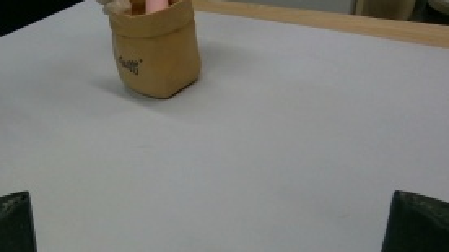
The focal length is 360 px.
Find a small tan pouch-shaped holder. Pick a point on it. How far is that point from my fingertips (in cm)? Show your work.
Where the fingertips would meet: pixel (203, 200), depth ≈ 11.2 cm
Small tan pouch-shaped holder: pixel (153, 41), depth ≈ 29.2 cm
Ahead = object depth - fingertip depth = 29.2 - 11.2 = 18.0 cm
Right of the fingertips ≈ -2.6 cm
Down from the fingertips ≈ -12.1 cm
Straight-line distance = √(ahead² + right² + down²) = √(18.0² + (-2.6)² + (-12.1)²) = 21.8 cm
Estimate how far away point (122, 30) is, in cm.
29.3
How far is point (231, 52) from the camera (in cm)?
37.2
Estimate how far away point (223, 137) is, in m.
0.268
